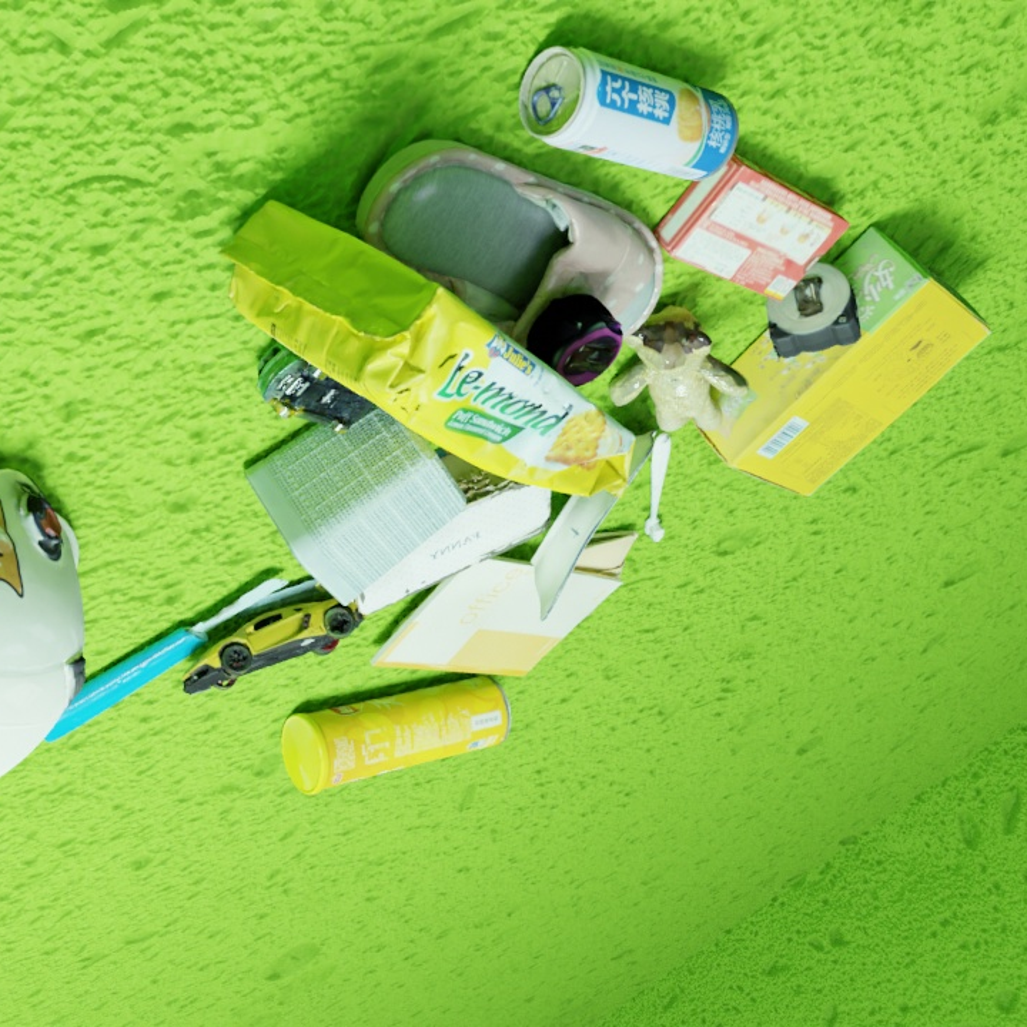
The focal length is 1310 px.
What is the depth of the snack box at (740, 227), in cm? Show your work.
Opposite edges: (681, 194), (811, 265)
Actual size ≈ 10.3 cm
Apparent size = sqrt((811 - 681)^2 + (265 - 194)^2) = 148 px
Depth = focal length * actual size / apparent size = 1310 * 10.3 / 148 = 91.2 cm
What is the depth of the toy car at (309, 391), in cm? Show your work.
Opposite edges: (261, 352), (364, 418)
Actual size ≈ 7.6 cm
Apparent size = sqrt((364 - 261)^2 + (418 - 352)^2) = 122 px
Depth = focal length * actual size / apparent size = 1310 * 7.6 / 122 = 81.6 cm
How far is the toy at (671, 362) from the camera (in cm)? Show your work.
Opposite edges: (633, 334), (740, 404)
Actual size ≈ 9.7 cm
Apparent size = sqrt((740 - 633)^2 + (404 - 334)^2) = 128 px
Depth = focal length * actual size / apparent size = 1310 * 9.7 / 128 = 99.3 cm
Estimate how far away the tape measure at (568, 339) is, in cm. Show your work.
Opposite edges: (542, 309), (612, 362)
Actual size ≈ 5.4 cm
Apparent size = sqrt((612 - 542)^2 + (362 - 309)^2) = 88 px
Depth = focal length * actual size / apparent size = 1310 * 5.4 / 88 = 80.4 cm
